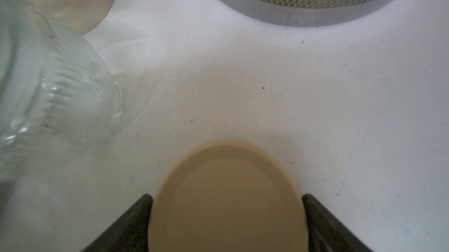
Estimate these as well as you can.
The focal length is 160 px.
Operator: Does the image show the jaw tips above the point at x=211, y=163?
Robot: no
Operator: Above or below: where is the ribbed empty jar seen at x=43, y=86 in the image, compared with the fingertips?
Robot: above
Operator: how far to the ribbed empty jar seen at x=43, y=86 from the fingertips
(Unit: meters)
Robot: approx. 0.099 m
